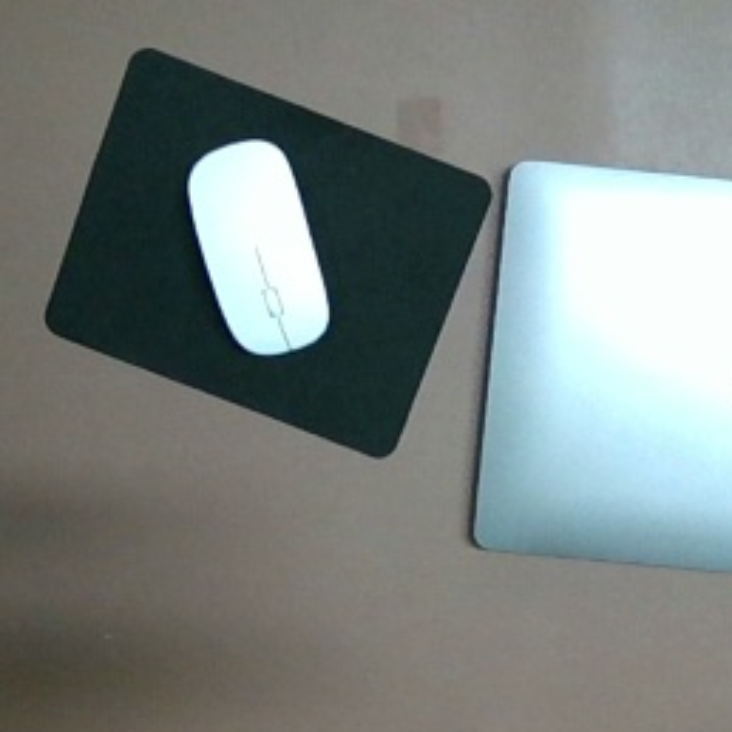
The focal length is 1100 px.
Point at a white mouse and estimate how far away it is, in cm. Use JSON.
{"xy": [253, 236], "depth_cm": 57.5}
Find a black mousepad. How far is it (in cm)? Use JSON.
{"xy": [392, 211], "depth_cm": 59.3}
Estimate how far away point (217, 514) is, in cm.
62.0
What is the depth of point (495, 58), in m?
0.581
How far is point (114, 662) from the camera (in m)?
0.633
